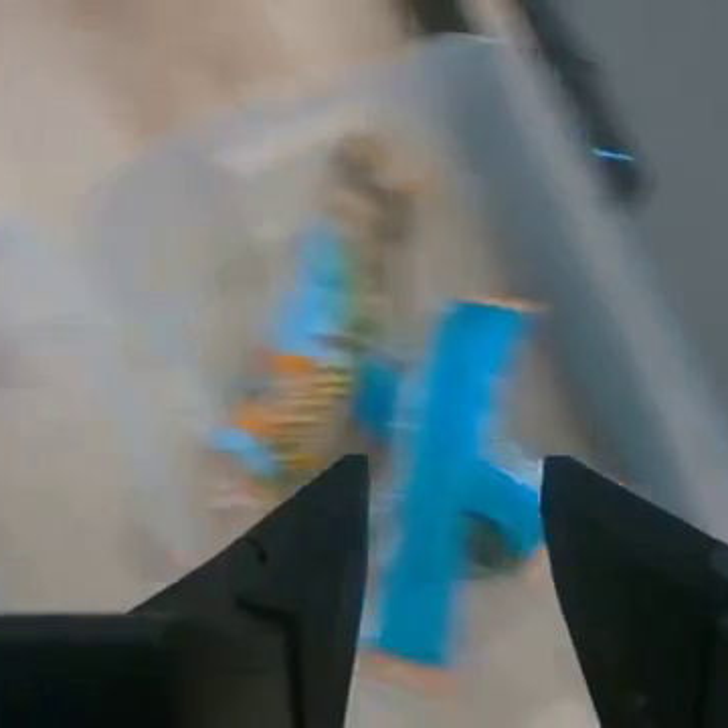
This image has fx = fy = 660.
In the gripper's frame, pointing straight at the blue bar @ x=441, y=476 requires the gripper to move down.
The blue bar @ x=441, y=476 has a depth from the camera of 8 in.
